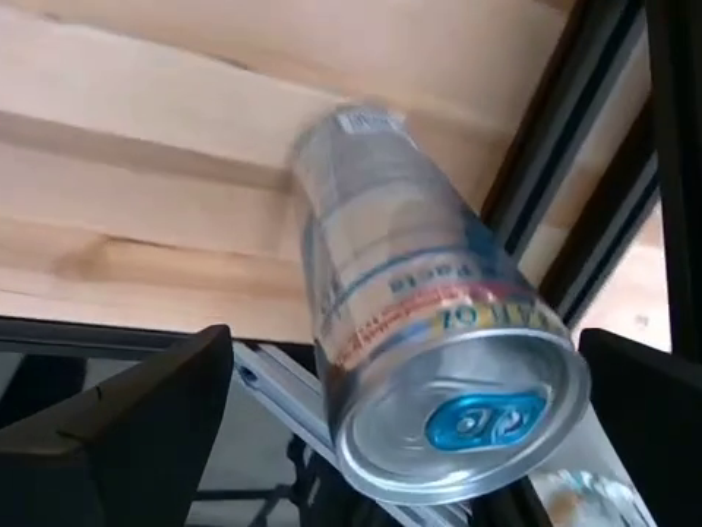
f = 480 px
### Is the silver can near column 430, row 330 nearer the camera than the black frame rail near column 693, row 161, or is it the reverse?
the silver can

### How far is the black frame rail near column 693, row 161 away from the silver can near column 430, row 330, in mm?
94 mm

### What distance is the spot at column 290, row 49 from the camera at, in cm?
17.3 cm

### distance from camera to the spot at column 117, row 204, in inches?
7.7 in

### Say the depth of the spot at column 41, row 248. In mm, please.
202 mm

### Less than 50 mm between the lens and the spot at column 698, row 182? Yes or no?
no

